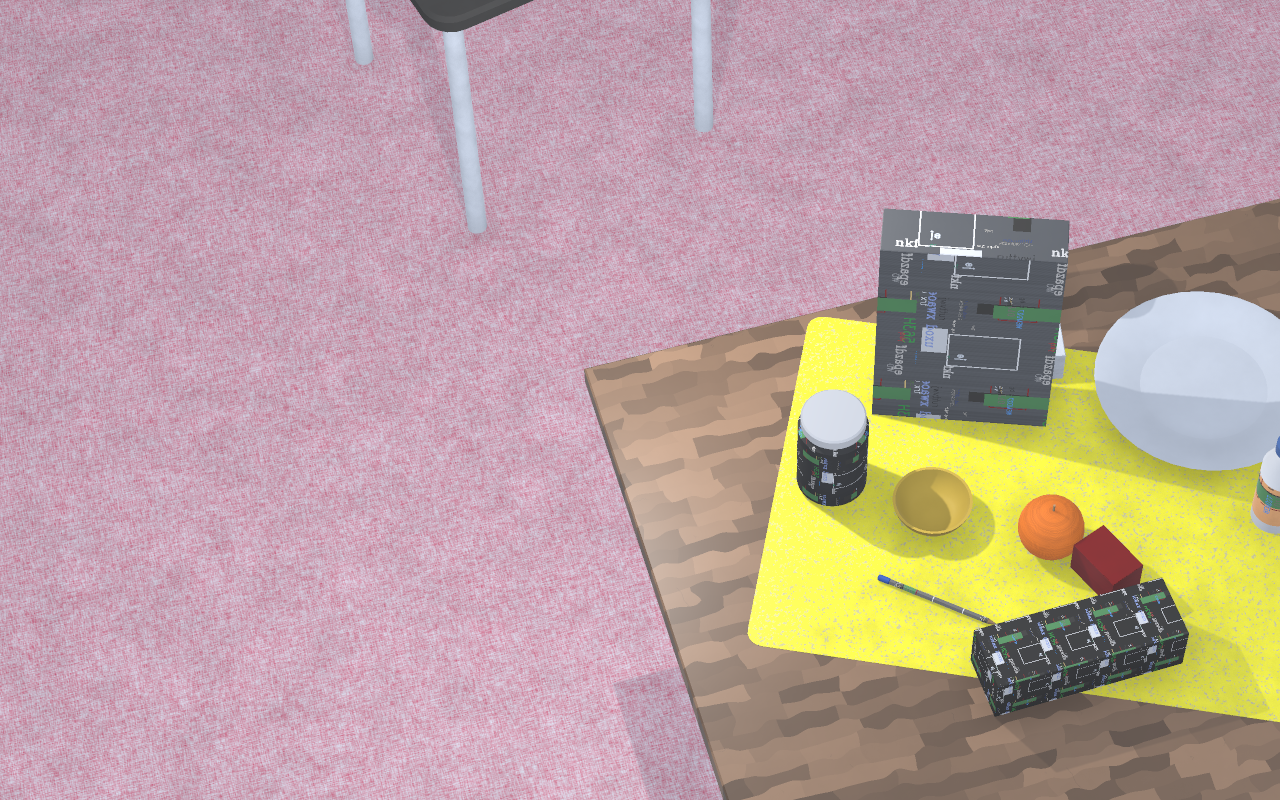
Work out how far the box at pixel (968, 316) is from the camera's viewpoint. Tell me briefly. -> Approximately 10.4 feet.
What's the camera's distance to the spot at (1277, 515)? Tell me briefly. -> Approximately 10.5 feet.
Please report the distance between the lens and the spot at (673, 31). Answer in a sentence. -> It's roughly 14.9 feet from the lens.
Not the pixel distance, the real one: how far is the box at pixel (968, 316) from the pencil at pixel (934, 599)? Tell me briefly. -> Roughly 1.0 feet in a straight line.
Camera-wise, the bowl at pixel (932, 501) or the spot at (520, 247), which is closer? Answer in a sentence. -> Pretty sure it's the bowl at pixel (932, 501).
